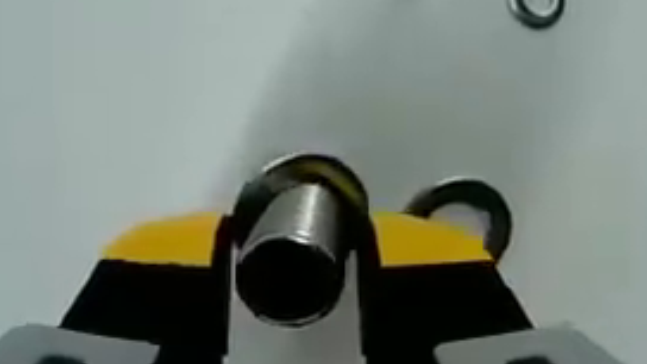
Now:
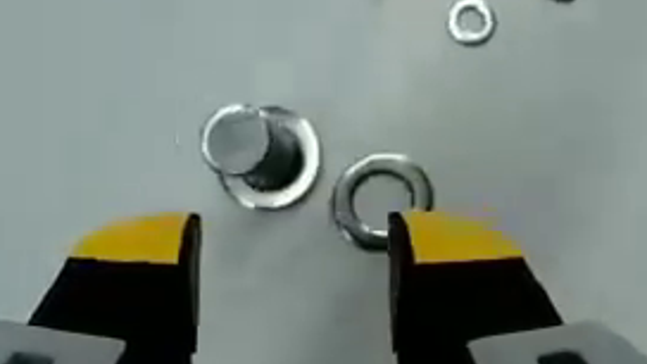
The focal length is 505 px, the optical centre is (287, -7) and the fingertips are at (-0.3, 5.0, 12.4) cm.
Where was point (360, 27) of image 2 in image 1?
[408, 9]
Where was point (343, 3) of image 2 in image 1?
out of view
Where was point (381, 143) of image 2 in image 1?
[451, 155]
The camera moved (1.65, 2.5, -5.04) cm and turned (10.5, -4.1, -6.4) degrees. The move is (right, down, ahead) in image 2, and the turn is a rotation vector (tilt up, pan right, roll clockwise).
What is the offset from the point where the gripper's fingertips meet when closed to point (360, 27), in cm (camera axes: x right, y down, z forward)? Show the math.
In image 1: (408, 9)
Lens distortion: small
Corrected for the turn = (408, 9) rotated by (-10.5, 4.1, 6.4) degrees = (443, 121)
Shift in y = 121 − 27 = 94 px
Pixels from centre = 121 − (-7) = 128 px
Depth = (focal length × move down − pixels from centre × move ahead) ÷ shift = (505 × 2.5 − 128 × (-5.04)) ÷ 94 = (1262.5 − (-645.12)) ÷ 94 = 1907.62 ÷ 94 = 20.3 cm
Right of the camera = (x − centre x) × depth ÷ focal length = (360 − 287) × 20.3 ÷ 505 = 2.9 cm
Down from the camera = (y − centre y) × depth ÷ focal length = (27 − (-7)) × 20.3 ÷ 505 = 1.4 cm
Offset = (right, down, depth) − fingertips = (2.9, 1.4, 20.3) − (-0.3, 5.0, 12.4) = (3.2, -3.6, 7.9) cm
Between the fingers? no
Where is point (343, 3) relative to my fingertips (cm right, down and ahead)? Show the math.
In image 1: out of view, so can't triangulate
Depth by eye ≈ 20.0 cm
Right of the camera = (x − centre x) × depth ÷ focal length = (343 − 287) × 20.0 ÷ 505 = 2.2 cm
Down from the camera = (y − centre y) × depth ÷ focal length = (3 − (-7)) × 20.0 ÷ 505 = 0.4 cm
Offset = (right, down, depth) − fingertips = (2.2, 0.4, 20.0) − (-0.3, 5.0, 12.4) = (2.5, -4.6, 7.6) cm
Between the fingers? no
